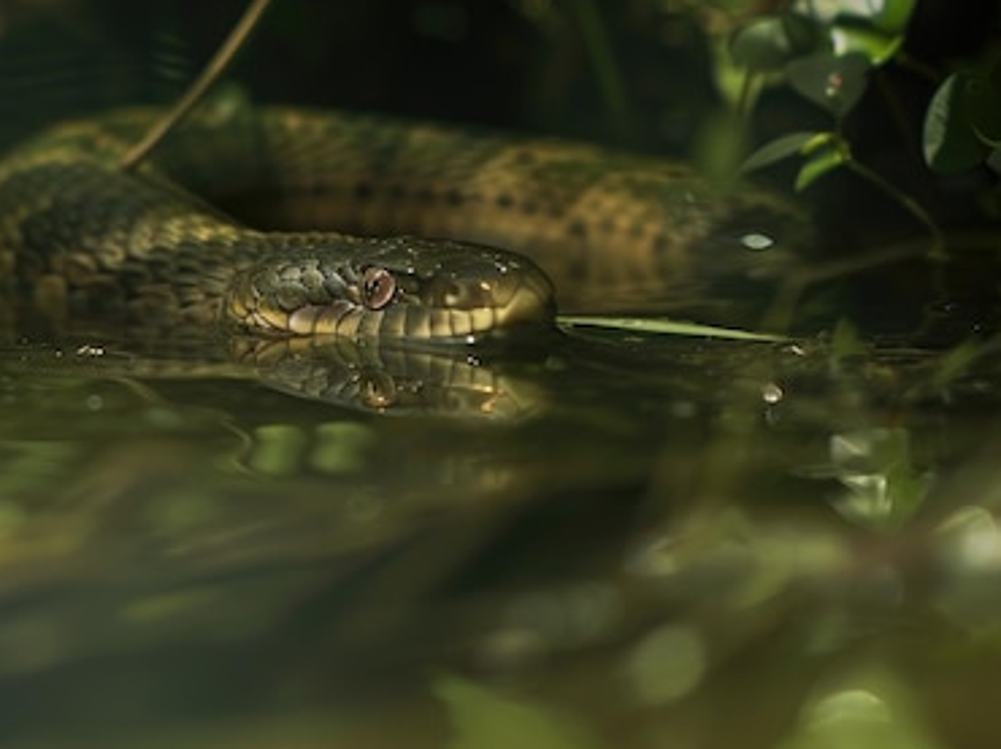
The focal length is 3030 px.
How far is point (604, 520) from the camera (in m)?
0.271
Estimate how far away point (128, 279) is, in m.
0.407
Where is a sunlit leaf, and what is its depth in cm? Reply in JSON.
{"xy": [666, 328], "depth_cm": 34.6}
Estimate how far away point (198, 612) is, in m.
0.257
